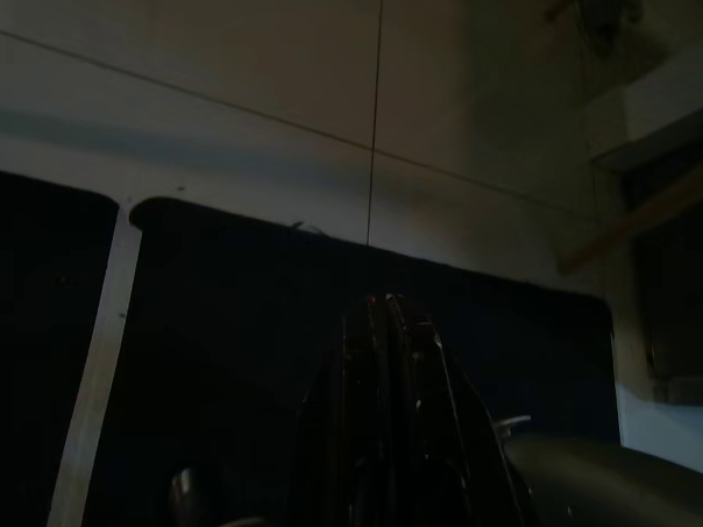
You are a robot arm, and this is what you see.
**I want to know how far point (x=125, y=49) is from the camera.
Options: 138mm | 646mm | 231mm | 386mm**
646mm

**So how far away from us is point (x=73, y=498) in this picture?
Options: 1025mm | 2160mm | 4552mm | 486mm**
486mm

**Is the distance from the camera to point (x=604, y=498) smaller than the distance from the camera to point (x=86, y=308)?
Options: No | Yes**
Yes

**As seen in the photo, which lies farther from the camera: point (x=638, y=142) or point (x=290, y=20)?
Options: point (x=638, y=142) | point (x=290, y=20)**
point (x=638, y=142)

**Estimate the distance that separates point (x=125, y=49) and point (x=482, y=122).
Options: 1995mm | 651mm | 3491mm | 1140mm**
651mm

